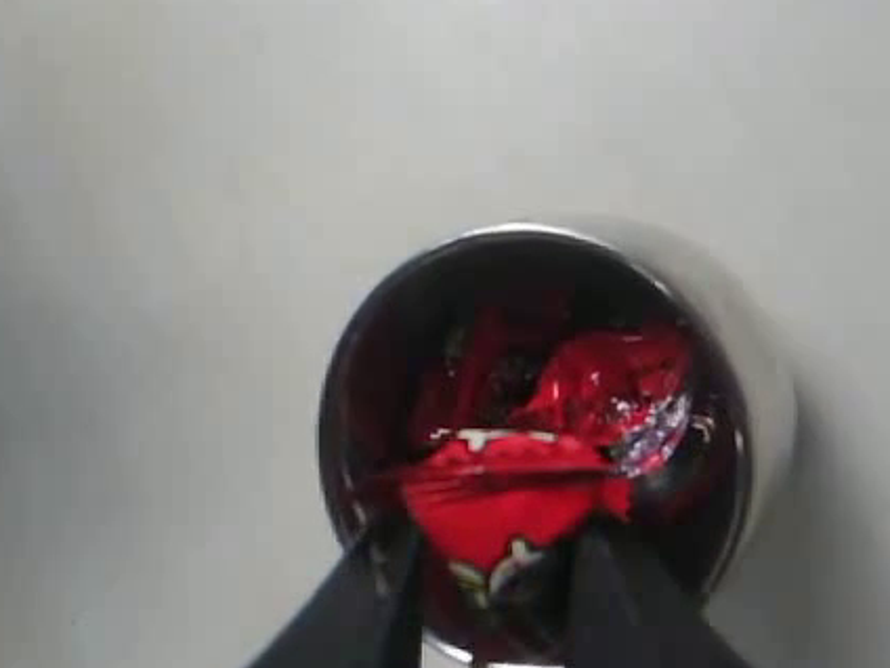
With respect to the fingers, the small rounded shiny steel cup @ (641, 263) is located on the right.
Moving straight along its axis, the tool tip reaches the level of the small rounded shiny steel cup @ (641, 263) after 0.035 metres.
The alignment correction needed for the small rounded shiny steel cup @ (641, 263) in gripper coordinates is 0.020 metres to the right and 0.028 metres up.
